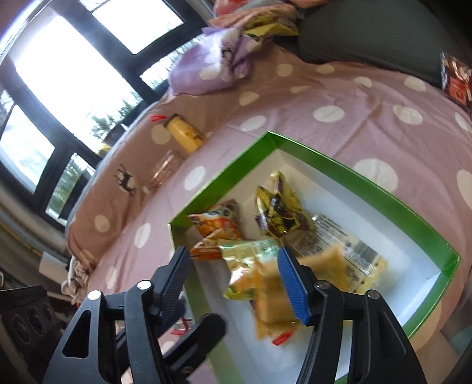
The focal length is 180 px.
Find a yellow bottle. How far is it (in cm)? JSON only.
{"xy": [184, 136], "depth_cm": 50.1}
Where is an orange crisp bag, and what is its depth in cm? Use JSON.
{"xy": [215, 227], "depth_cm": 22.8}
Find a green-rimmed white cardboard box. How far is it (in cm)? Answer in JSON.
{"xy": [298, 148], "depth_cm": 19.7}
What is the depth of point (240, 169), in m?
0.253
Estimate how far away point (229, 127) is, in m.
0.470
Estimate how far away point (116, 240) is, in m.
0.535
